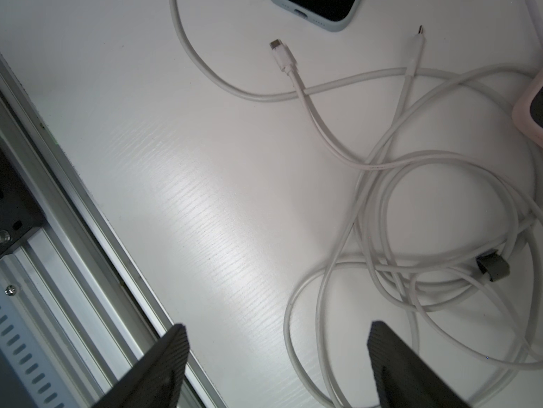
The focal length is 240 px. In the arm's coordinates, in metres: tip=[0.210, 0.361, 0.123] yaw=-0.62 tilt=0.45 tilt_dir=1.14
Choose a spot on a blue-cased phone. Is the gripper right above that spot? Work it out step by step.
Blue-cased phone: pixel (325, 10)
Spot straight below the gripper: (293, 261)
Error right in the picture ≈ 0.026 m
Error up in the picture ≈ 0.193 m
Picture right, in the arm's axes = (cos(yaw), sin(yaw)) = (cos(-0.62), sin(-0.62)) = (0.814, -0.581)
Picture up, in the arm's axes = (-sin(yaw), cos(yaw)) = (0.581, 0.814)
Move = error right · picture right + error up · picture up = 0.026 · (0.814, -0.581) + 0.193 · (0.581, 0.814) = (0.133, 0.142) m
Target = tip + move = (0.210, 0.361) + (0.133, 0.142) = (0.343, 0.503) m
Length of the move = √(0.133² + 0.142²) = 0.195 m
Lined up (within 0.02 m)? 0.195 ≥ 0.02, so no
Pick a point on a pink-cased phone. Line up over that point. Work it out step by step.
Pink-cased phone: pixel (524, 122)
Spot straight below the gripper: (293, 261)
Error right in the picture ≈ 0.170 m
Error up in the picture ≈ 0.104 m
Picture right, in the arm's axes = (cos(yaw), sin(yaw)) = (cos(-0.62), sin(-0.62)) = (0.814, -0.581)
Picture up, in the arm's axes = (-sin(yaw), cos(yaw)) = (0.581, 0.814)
Move = error right · picture right + error up · picture up = 0.170 · (0.814, -0.581) + 0.104 · (0.581, 0.814) = (0.199, -0.014) m
Target = tip + move = (0.210, 0.361) + (0.199, -0.014) = (0.409, 0.347) m
Length of the move = √(0.199² + (-0.014)²) = 0.199 m
Lined up before moving (within 0.02 m)? 0.199 ≥ 0.02, so no
